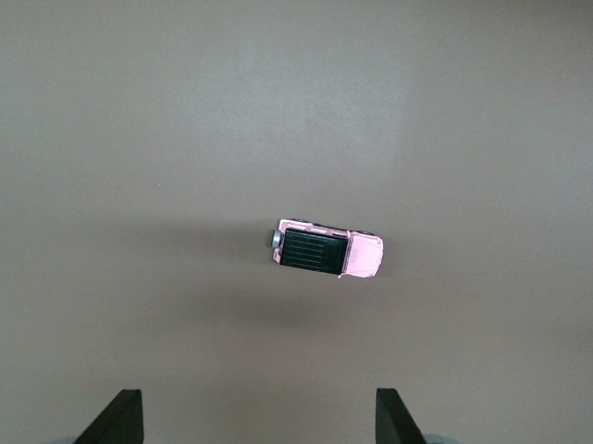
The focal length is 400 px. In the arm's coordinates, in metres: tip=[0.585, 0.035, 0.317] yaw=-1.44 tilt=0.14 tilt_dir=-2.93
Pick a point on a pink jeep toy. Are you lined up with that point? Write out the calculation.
Pink jeep toy: at (305, 245)
Spot straight below the gripper: (272, 244)
Gap right in the image ≈ 0.036 m
Gap up in the image ≈ 0.001 m
Image right, in the arm's axes = (cos(yaw), sin(yaw)) = (cos(-1.44), sin(-1.44)) = (0.130, -0.991)
Image up, in the arm's axes = (-sin(yaw), cos(yaw)) = (0.991, 0.130)
Move = gap right · image right + gap up · image up = 0.036 · (0.130, -0.991) + 0.001 · (0.991, 0.130) = (0.006, -0.036) m
New position = tip + move = (0.585, 0.035) + (0.006, -0.036) = (0.591, -0.001) m
Distance to move = √(0.006² + (-0.036)²) = 0.036 m
Lined up (within 0.02 m)? 0.036 ≥ 0.02, so no
